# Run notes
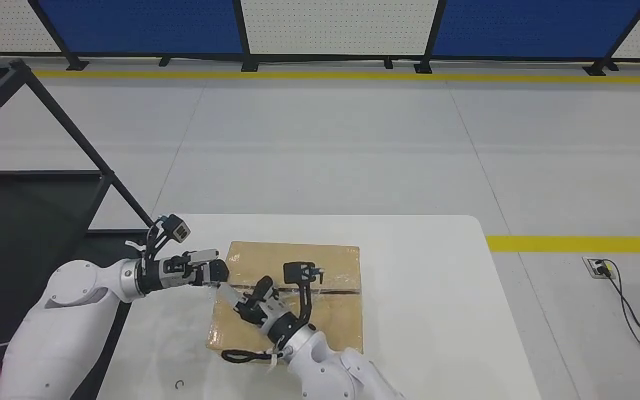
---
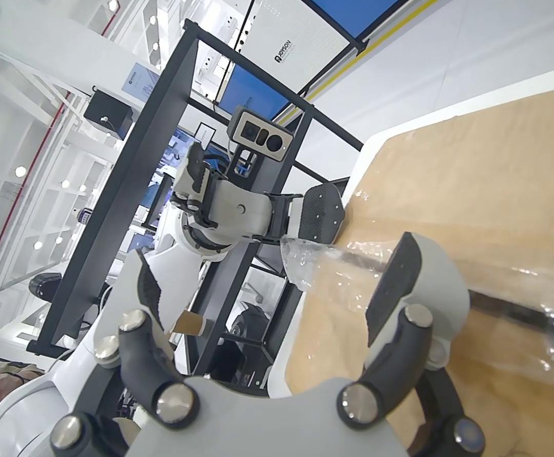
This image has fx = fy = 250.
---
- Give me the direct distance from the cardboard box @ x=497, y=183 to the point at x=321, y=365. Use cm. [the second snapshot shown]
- It's about 16 cm.
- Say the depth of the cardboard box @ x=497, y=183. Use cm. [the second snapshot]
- I'd estimate 12 cm.
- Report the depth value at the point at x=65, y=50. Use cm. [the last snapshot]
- Maybe 272 cm.
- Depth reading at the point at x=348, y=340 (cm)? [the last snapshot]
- 17 cm from the camera.
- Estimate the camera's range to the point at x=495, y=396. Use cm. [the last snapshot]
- Approximately 9 cm.
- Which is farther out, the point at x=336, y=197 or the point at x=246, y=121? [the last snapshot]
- The point at x=246, y=121 is more distant.
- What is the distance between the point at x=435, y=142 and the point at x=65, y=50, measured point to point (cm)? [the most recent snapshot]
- Roughly 419 cm in a straight line.
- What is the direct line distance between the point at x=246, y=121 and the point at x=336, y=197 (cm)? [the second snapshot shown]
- It comes to 12 cm.
